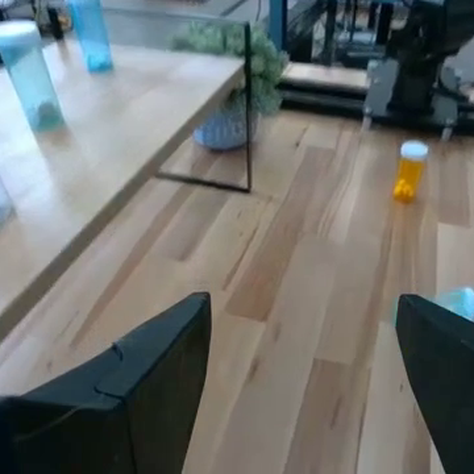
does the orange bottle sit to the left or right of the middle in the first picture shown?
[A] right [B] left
A
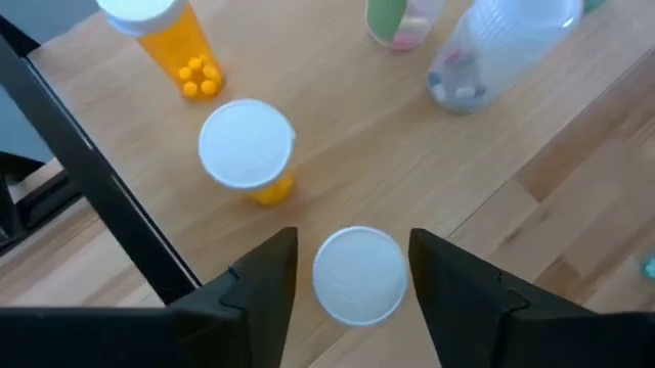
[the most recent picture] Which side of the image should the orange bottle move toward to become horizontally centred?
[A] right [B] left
A
